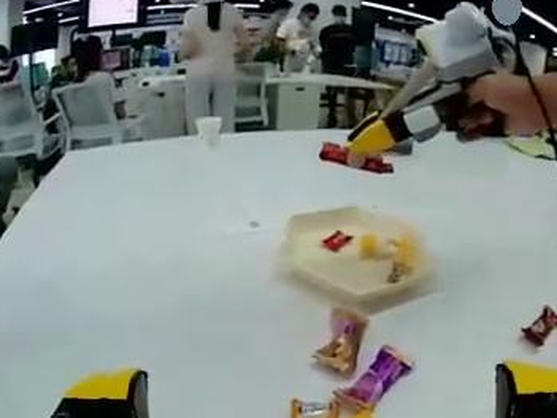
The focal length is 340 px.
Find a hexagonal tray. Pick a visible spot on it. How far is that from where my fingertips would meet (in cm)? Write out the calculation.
Where the fingertips would meet: at (309, 343), depth: about 12.4 cm
Hexagonal tray: at (354, 280), depth: about 36.1 cm
Forward = object depth - fingertip depth = 36.1 - 12.4 = 23.7 cm
Right of the fingertips: about 4.5 cm
Down from the fingertips: about 2.3 cm
Straight-line distance = sqrt(forward^2 + right^2 + down^2) = sqrt(23.7^2 + 4.5^2 + 2.3^2) = 24.2 cm
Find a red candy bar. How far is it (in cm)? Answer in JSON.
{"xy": [548, 323], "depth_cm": 30.7}
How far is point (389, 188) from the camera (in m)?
0.550
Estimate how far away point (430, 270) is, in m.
0.384
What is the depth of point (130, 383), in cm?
8.5
